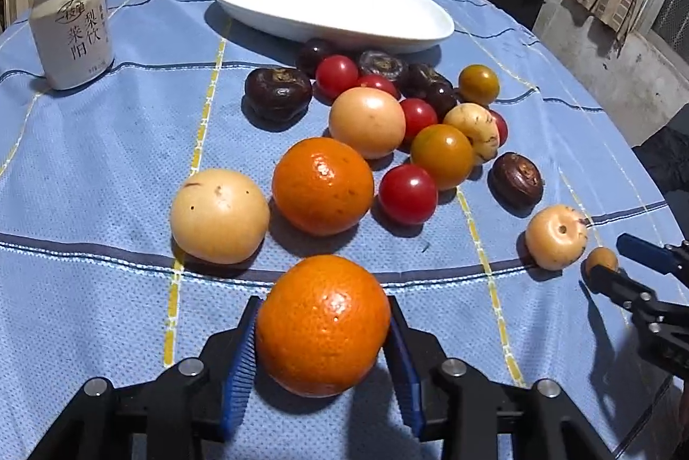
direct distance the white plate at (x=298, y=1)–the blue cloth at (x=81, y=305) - 35.5 cm
